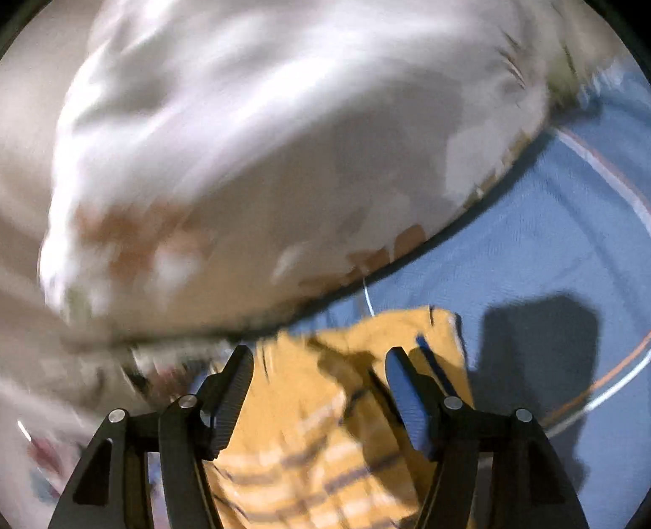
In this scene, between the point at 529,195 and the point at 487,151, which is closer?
the point at 487,151

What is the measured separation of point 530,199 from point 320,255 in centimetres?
15.8

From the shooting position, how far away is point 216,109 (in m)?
0.064

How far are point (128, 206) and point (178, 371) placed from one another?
1.112 ft

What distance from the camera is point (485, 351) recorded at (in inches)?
5.29

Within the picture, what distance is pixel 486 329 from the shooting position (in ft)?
0.458

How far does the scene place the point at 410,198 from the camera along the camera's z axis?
4.95 inches

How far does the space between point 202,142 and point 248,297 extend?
0.116 m

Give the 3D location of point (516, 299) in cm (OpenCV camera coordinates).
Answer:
(12.1, 1.9, 13.2)

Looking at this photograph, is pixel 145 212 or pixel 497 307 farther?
pixel 497 307

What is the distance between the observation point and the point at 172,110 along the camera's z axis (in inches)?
2.40

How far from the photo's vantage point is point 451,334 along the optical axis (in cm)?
14.7

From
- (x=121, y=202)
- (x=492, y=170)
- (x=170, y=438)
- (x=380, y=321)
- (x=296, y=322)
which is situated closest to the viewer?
(x=170, y=438)

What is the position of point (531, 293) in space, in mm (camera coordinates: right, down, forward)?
(130, 15, 125)

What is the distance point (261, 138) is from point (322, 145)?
2.1 centimetres

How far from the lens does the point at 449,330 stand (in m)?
0.149

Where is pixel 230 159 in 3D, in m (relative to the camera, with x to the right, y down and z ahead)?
(-0.030, -0.034, 0.076)

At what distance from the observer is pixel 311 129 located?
0.251 ft

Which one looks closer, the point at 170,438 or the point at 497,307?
the point at 170,438

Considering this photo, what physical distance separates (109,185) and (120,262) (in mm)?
44

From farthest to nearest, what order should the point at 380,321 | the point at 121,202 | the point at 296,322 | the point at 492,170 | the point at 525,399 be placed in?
the point at 296,322 → the point at 380,321 → the point at 492,170 → the point at 525,399 → the point at 121,202

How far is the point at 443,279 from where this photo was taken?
174mm

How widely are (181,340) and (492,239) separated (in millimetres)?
393
